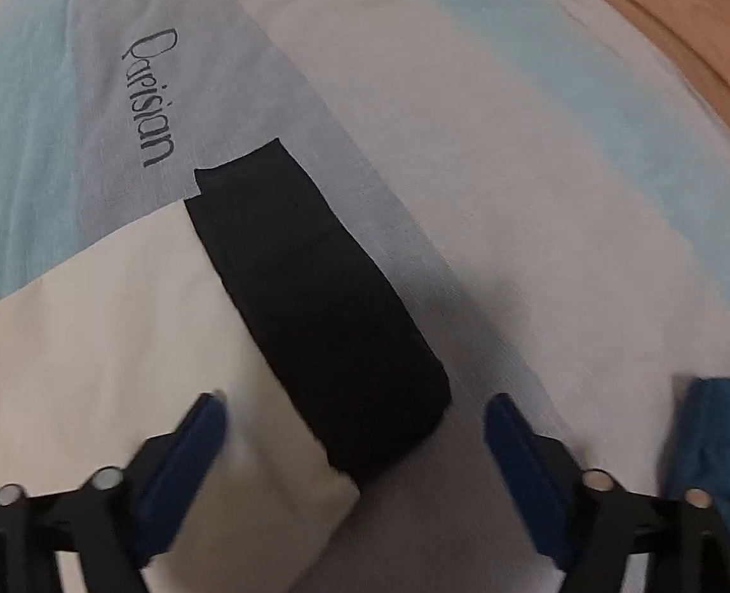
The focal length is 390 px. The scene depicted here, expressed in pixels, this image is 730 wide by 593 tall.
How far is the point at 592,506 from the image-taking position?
0.061 meters

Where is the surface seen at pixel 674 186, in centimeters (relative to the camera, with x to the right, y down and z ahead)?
(22.2, -7.9, 20.9)

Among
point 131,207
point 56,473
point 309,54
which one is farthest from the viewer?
point 309,54

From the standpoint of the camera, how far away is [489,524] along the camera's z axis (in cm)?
12.4

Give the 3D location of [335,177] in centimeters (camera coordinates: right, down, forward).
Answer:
(-1.4, -5.9, 18.7)

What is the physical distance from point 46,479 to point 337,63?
0.914 ft

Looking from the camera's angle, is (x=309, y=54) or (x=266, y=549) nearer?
(x=266, y=549)

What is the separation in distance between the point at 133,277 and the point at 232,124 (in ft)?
0.374

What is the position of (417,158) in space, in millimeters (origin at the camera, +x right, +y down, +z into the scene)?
(27, -71, 194)

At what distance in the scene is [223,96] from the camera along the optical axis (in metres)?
0.214

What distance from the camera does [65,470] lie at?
107mm

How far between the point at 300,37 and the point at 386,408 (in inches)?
10.07

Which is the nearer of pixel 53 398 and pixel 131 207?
pixel 53 398

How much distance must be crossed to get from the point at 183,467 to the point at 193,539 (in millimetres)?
49

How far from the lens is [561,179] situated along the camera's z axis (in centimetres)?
19.5

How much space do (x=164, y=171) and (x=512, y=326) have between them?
0.640 feet

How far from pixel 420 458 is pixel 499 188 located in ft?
0.444

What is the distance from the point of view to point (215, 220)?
0.154m

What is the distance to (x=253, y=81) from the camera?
0.219m

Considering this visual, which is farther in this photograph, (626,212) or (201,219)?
(626,212)

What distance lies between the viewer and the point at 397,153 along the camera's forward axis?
7.68 inches

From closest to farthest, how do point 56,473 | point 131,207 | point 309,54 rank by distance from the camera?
point 56,473 → point 131,207 → point 309,54

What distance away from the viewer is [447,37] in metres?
0.246
